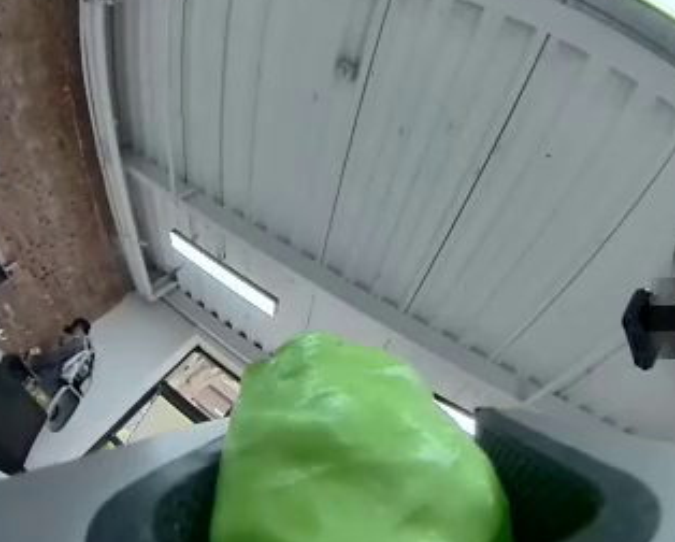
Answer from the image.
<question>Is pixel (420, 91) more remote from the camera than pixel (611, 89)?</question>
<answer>Yes</answer>
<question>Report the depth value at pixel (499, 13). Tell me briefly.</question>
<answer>Estimated at 1.04 m.</answer>
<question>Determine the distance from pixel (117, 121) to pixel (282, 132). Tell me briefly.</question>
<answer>Somewhere around 2.24 m.</answer>
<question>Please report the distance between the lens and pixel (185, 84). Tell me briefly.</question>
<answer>Roughly 2.16 m.</answer>
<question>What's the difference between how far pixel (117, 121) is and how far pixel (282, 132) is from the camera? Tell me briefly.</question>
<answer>Around 0.90 m deeper.</answer>
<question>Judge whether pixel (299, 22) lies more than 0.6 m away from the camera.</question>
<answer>Yes</answer>
